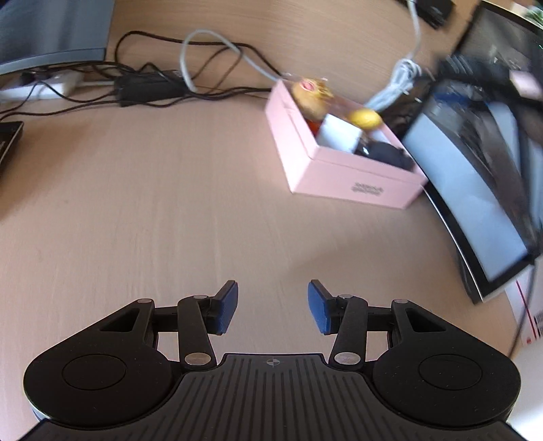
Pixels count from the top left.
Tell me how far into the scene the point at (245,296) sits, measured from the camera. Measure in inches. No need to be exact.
The camera is separated from the point at (245,296) by 8 inches.
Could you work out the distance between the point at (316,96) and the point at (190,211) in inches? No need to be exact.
The point at (316,96) and the point at (190,211) sit about 9 inches from each other.
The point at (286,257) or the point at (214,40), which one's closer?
From the camera's viewpoint, the closer of the point at (214,40) and the point at (286,257) is the point at (286,257).
